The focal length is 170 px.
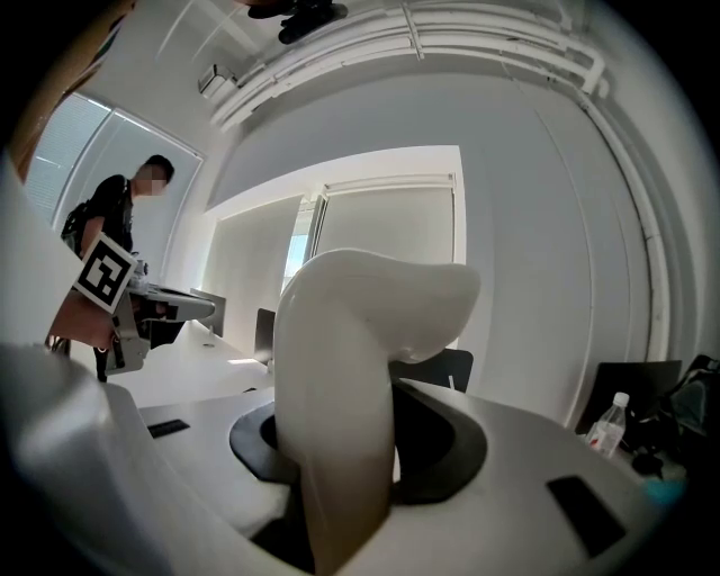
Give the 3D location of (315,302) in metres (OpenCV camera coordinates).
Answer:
(-0.020, 0.005, 0.073)

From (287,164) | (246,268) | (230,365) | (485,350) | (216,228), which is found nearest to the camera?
(485,350)

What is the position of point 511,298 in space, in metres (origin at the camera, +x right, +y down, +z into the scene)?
(0.472, 0.025, 0.430)

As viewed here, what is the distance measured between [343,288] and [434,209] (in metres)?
0.84

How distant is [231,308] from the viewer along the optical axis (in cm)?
107.7

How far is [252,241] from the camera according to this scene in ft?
3.57

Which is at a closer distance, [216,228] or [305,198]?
[305,198]

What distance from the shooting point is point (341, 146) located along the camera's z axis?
73.3cm

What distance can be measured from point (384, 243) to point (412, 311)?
75.7cm

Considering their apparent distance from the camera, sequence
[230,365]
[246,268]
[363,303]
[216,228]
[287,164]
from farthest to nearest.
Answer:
[216,228] > [246,268] > [287,164] > [230,365] > [363,303]

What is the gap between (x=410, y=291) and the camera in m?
0.08

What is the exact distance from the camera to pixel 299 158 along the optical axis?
0.83 meters

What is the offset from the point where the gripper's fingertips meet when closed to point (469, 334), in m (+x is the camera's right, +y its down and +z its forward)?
(0.327, 0.077, 0.335)

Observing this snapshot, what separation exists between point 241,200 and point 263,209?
0.865 ft

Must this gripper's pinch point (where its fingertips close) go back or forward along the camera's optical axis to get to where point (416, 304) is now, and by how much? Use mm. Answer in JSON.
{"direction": "back", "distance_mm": 28}

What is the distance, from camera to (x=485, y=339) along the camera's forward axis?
0.42 meters

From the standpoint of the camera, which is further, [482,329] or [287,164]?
[287,164]

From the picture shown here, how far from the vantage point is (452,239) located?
684mm

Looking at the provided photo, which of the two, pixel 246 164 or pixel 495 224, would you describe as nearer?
pixel 495 224

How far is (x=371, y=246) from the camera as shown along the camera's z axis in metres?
0.81

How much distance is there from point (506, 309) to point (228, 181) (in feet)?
7.11

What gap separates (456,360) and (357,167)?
0.94 m

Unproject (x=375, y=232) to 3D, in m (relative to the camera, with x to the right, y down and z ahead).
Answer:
(0.070, -0.292, 0.816)

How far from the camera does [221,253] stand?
49.58 inches

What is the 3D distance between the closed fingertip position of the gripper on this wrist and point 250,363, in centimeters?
77.9

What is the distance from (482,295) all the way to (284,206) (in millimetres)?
1206

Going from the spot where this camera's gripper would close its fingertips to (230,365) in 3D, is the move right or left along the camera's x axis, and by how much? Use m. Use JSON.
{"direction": "left", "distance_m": 0.547}
